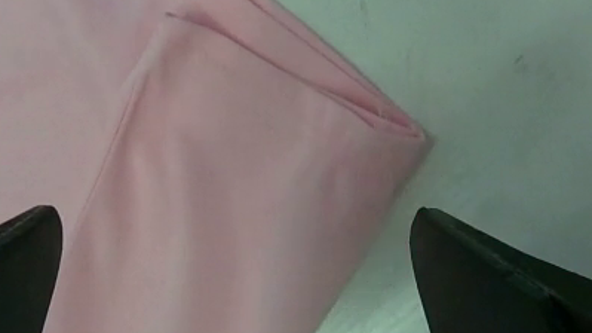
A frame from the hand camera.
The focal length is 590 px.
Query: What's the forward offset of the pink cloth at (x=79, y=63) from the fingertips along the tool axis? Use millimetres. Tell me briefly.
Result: Looking down the gripper's axis, the fingertips are behind the pink cloth at (x=79, y=63) by 149mm.
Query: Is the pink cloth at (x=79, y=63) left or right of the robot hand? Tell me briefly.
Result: Relative to the end effector, the pink cloth at (x=79, y=63) falls on the left.
